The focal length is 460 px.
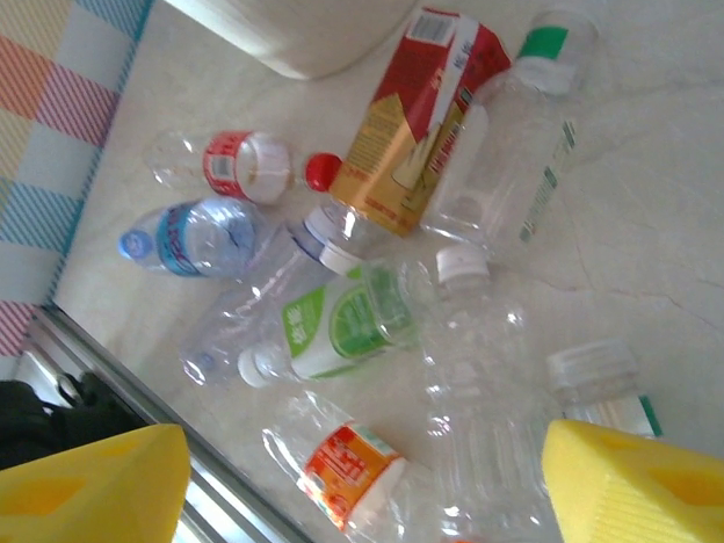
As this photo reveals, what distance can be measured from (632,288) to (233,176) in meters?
0.301

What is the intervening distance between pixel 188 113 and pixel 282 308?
329mm

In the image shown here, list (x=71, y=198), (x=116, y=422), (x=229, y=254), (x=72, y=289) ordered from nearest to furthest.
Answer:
1. (x=229, y=254)
2. (x=116, y=422)
3. (x=72, y=289)
4. (x=71, y=198)

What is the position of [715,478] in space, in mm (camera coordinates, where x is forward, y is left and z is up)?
(69, -53, -31)

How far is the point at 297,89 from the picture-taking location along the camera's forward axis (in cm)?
44.0

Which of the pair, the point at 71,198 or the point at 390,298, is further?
the point at 71,198

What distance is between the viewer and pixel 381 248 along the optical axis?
0.337 m

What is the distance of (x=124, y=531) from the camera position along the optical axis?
2.70 inches

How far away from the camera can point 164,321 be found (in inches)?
19.48

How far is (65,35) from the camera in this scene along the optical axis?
2.063 feet

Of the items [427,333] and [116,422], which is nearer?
[427,333]

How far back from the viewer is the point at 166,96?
580mm

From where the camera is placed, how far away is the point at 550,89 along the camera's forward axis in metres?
0.260

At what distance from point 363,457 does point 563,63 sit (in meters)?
0.261

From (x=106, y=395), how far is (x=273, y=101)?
14.94 inches

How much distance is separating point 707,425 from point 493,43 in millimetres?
240

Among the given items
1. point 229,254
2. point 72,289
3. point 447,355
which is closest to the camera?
point 447,355

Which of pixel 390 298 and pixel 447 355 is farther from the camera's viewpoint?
pixel 447 355

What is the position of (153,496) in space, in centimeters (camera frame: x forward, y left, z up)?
(7.8, 3.6, -3.9)

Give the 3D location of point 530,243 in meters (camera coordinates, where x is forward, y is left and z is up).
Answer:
(0.291, -0.107, 0.018)

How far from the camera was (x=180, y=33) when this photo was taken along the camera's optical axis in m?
0.590

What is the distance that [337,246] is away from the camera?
1.062ft

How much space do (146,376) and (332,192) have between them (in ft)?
1.085
